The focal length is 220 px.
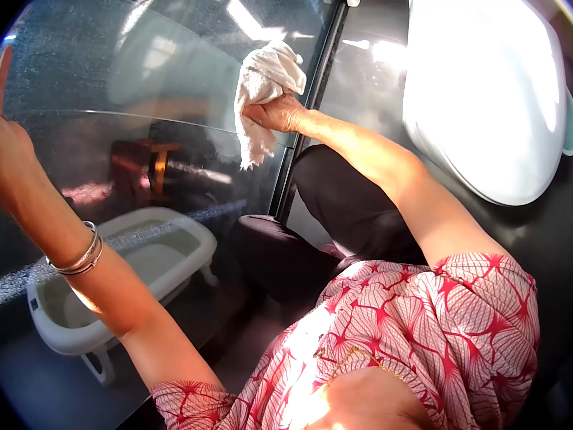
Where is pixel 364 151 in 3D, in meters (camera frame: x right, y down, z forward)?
(0.113, -0.092, 0.298)

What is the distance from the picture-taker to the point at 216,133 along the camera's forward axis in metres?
0.396

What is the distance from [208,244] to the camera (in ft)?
2.436

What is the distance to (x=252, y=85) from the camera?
31.0 centimetres

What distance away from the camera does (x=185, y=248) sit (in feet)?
2.821

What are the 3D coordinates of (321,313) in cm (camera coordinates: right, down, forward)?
(4.0, 11.5, 23.8)

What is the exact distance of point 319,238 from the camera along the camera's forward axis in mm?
756

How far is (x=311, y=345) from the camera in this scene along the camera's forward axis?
0.199m

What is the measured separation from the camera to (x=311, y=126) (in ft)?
1.127

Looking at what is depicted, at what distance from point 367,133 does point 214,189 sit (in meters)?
0.656

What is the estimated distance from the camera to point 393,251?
0.358 m

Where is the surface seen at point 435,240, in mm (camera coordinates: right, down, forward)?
(144, 25, 178)

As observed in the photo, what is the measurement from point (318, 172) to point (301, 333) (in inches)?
11.23

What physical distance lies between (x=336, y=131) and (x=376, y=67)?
45.8 cm

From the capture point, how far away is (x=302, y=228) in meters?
0.755
